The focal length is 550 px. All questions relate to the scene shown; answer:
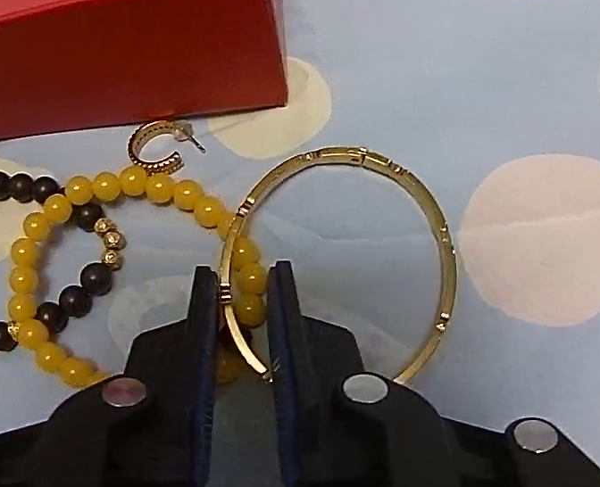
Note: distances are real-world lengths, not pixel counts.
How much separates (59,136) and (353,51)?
0.09 m

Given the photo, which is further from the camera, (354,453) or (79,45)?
(79,45)

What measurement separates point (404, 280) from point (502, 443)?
0.06 m

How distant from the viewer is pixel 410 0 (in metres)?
0.16

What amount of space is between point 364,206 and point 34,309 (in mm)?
88

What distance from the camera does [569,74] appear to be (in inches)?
5.65

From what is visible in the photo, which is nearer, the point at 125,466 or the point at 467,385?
the point at 125,466

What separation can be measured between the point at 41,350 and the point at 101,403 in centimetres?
6.0

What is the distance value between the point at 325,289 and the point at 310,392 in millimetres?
46

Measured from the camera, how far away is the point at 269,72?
0.433 feet

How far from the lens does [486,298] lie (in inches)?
4.91

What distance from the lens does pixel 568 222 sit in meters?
0.13

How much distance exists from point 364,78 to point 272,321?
0.260 feet

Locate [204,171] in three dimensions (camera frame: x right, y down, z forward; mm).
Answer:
(-25, -19, 143)

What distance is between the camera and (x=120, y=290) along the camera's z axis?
5.27 inches

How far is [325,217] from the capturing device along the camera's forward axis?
0.14 metres

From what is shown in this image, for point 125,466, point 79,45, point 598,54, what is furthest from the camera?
point 598,54

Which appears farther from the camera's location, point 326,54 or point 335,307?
point 326,54

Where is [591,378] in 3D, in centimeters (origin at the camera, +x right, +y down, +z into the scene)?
(6.8, 3.4, 11.5)

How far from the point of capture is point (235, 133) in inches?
5.77

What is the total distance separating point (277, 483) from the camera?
0.12 m

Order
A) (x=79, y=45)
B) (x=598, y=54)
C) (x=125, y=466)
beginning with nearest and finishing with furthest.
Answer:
1. (x=125, y=466)
2. (x=79, y=45)
3. (x=598, y=54)

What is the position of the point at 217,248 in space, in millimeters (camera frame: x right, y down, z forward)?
(-20, 1, 135)
